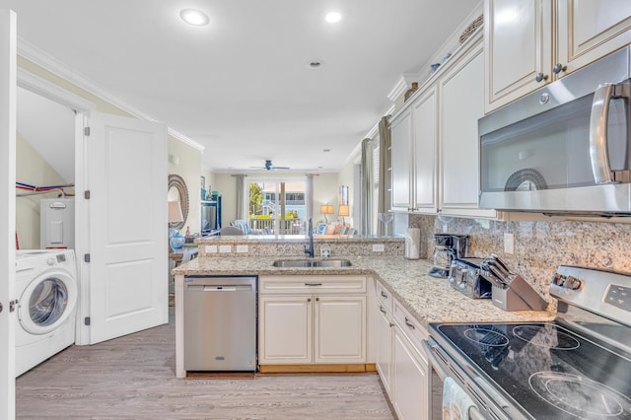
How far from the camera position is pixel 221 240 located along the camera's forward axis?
3133mm

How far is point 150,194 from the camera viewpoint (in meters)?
3.47

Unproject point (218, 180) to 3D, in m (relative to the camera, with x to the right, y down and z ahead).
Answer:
(-3.19, -0.95, 10.60)

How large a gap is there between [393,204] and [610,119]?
2.23 meters

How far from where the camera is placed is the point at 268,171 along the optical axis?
34.2ft

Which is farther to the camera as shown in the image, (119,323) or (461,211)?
(119,323)

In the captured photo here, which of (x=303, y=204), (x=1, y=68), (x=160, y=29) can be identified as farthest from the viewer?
(x=303, y=204)

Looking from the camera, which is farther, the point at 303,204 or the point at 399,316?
the point at 303,204

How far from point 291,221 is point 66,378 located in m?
8.30

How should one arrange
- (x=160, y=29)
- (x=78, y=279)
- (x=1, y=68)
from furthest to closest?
(x=78, y=279) > (x=160, y=29) > (x=1, y=68)

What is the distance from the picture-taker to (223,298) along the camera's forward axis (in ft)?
8.09

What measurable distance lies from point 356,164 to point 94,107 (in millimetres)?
4995

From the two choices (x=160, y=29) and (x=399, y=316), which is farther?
(x=160, y=29)

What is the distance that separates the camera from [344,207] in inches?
339

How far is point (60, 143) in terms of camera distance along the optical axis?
350cm

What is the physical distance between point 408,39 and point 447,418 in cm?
243

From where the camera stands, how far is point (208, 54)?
2680mm

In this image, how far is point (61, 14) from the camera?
7.00 ft

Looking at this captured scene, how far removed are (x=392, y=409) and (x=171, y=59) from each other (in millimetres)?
3181

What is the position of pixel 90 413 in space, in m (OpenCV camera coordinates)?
(-1.47, 1.32, 2.10)

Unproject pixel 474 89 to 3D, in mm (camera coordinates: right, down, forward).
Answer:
(791, -600, 1605)

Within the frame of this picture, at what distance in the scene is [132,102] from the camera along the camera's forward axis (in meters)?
3.83

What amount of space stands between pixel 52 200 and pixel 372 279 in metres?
3.23
